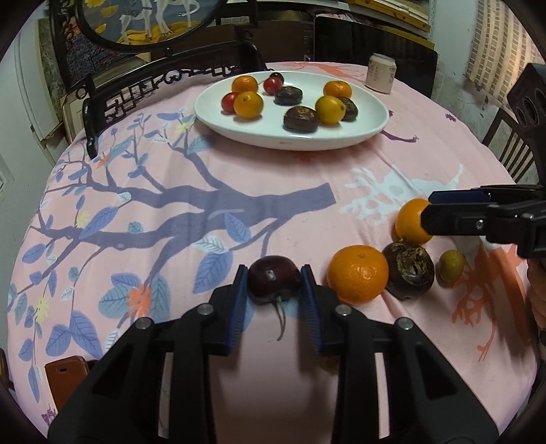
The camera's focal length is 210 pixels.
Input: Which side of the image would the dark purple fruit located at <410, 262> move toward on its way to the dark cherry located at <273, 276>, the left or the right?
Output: left
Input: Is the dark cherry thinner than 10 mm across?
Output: no
